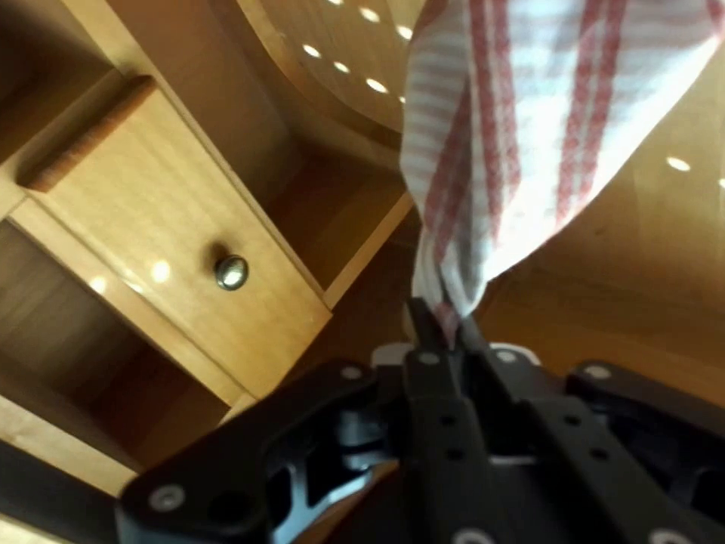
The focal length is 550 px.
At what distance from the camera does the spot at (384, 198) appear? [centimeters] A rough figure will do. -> 48 centimeters
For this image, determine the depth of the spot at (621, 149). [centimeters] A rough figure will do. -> 13 centimeters
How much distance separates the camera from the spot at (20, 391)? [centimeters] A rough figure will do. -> 32 centimeters
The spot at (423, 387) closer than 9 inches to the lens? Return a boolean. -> True
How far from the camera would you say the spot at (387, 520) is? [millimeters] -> 83 millimeters
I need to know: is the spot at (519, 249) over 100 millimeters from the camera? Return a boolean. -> True
